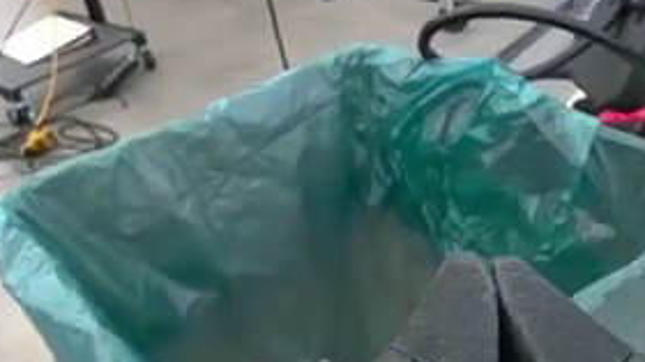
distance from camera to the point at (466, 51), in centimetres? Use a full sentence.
In this image, the depth of the point at (466, 51) is roughly 262 cm.
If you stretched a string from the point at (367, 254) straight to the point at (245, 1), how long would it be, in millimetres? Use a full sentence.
A string stretched from the point at (367, 254) to the point at (245, 1) would measure 3186 mm.
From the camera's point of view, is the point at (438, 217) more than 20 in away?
no
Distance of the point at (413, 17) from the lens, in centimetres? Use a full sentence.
Along the camera's viewing axis, the point at (413, 17) is 297 cm out.
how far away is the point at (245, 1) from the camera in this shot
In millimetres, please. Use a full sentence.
Looking through the camera, the point at (245, 1) is about 3421 mm away.
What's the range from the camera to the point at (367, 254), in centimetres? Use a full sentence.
The range from the camera to the point at (367, 254) is 37 cm.
